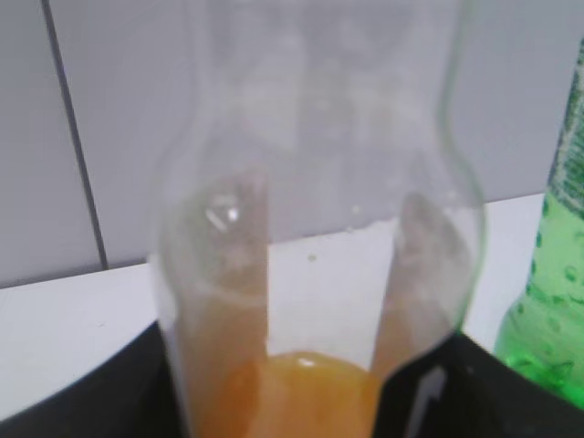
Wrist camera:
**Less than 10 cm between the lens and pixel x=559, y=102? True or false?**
False

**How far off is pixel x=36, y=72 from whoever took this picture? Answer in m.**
Around 0.199 m.

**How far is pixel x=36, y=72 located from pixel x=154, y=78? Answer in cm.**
The distance is about 5.0 cm.

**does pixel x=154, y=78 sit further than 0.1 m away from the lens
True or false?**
True

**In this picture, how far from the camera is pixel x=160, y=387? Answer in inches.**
Pixel x=160, y=387 sits about 3.2 in away.

